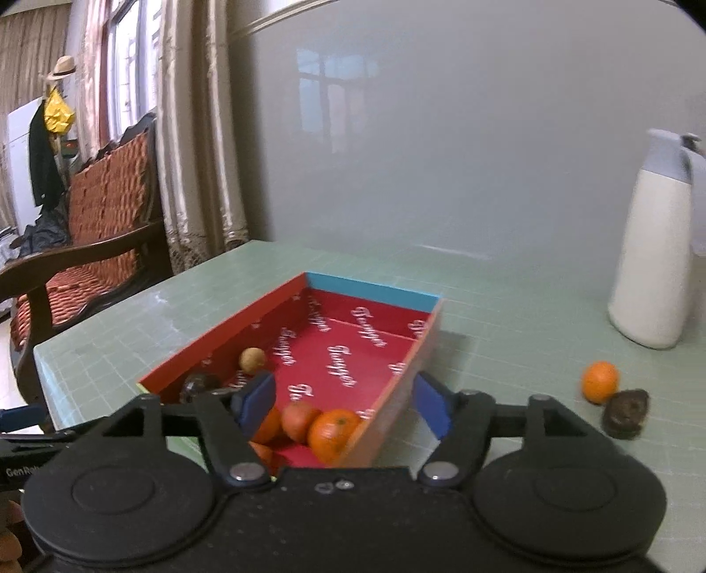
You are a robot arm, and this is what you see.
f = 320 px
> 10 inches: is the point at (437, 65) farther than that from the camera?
Yes
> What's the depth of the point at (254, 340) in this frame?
Around 12.8 inches
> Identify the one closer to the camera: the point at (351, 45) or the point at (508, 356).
The point at (508, 356)
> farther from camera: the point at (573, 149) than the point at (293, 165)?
No
